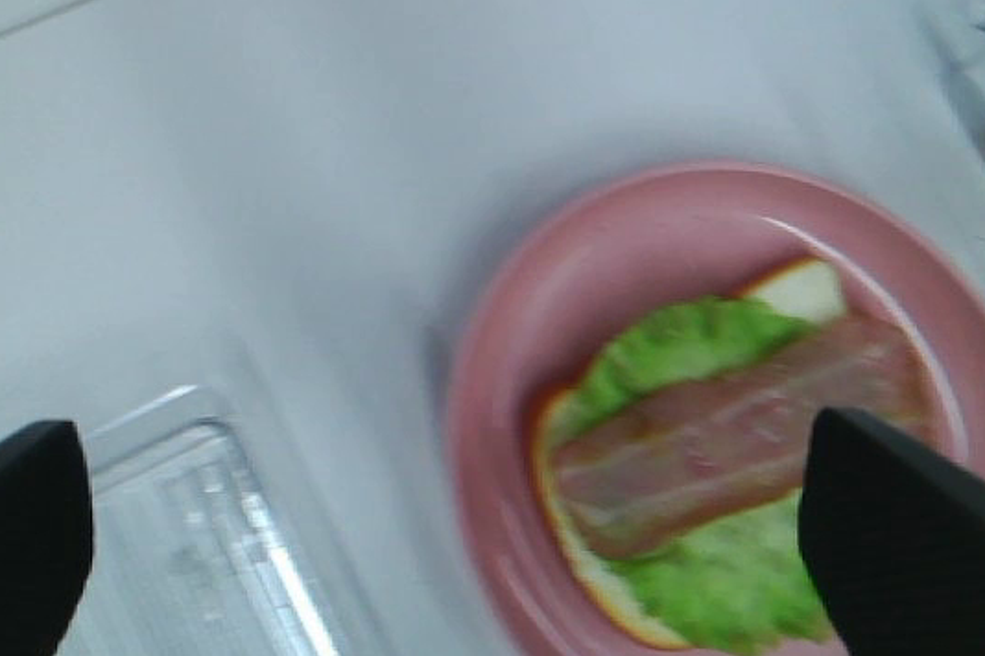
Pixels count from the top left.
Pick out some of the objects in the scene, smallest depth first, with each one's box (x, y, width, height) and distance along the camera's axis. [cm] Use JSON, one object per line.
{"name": "bacon strip", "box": [552, 315, 376, 243], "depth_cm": 30.4}
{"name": "green lettuce leaf", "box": [564, 299, 266, 357], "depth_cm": 30.5}
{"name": "bread slice", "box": [529, 258, 318, 392], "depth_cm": 32.5}

